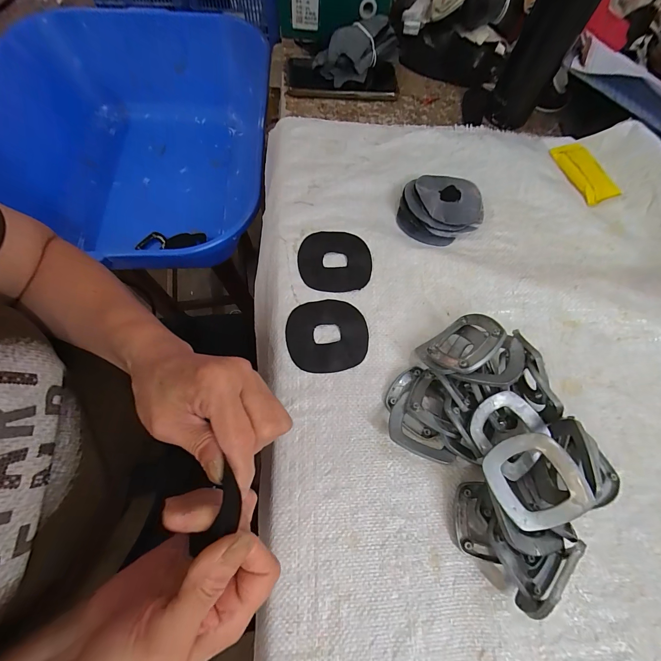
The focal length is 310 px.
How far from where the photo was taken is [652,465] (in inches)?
11.57

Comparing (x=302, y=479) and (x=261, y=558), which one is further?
(x=302, y=479)

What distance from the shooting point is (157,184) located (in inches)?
27.76

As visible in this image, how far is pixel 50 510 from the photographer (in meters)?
0.22

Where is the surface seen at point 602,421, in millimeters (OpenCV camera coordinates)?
(268, 89, 308)

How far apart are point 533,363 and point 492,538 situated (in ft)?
0.45

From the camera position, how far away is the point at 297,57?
49.2 centimetres

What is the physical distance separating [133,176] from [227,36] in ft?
1.17

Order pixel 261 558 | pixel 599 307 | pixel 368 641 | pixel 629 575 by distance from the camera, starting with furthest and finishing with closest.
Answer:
pixel 599 307
pixel 629 575
pixel 368 641
pixel 261 558

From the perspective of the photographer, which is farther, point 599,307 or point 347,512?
point 599,307

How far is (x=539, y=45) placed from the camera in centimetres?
39.6

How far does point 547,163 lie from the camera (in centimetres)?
43.1

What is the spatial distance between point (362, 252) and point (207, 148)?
24.24 inches

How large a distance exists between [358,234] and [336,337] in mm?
132

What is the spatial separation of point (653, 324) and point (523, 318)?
0.13 metres

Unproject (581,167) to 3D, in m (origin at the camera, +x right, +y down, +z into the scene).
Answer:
(0.342, -0.223, 0.427)

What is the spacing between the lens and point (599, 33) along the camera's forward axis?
46.4 centimetres

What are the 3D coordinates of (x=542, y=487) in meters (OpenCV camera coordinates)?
(0.169, 0.126, 0.250)

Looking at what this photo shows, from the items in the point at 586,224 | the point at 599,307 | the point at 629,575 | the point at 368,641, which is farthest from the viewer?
the point at 586,224

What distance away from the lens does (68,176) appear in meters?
0.67

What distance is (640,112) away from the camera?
1.413 feet

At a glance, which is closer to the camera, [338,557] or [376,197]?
[338,557]

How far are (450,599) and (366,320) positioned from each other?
0.24 m
